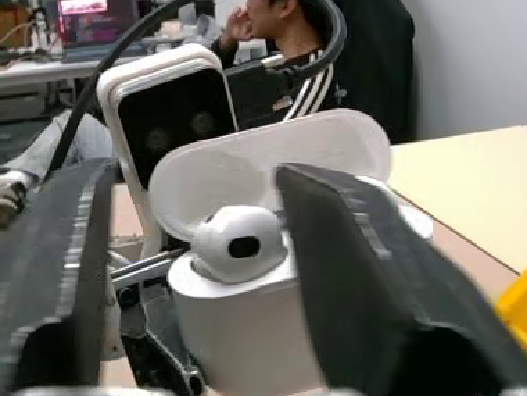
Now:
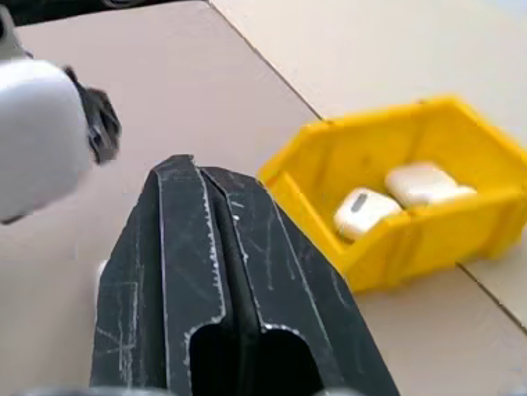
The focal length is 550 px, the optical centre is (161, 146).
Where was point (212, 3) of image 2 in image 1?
hidden
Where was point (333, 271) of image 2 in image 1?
on the gripper
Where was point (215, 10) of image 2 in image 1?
hidden
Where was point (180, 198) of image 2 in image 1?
on the gripper
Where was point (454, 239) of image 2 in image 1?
out of view
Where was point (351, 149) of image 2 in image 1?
out of view
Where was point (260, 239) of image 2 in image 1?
on the gripper
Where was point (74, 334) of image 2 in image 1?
out of view
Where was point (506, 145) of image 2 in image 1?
out of view
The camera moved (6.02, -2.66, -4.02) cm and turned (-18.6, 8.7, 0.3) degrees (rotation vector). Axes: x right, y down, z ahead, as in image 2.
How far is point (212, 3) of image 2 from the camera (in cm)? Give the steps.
Match in image 1: hidden, so can't triangulate
Depth ~ 82.2 cm
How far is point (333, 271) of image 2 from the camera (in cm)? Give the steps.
Match in image 1: it moves with the camera, so can't triangulate
Depth ~ 6.7 cm
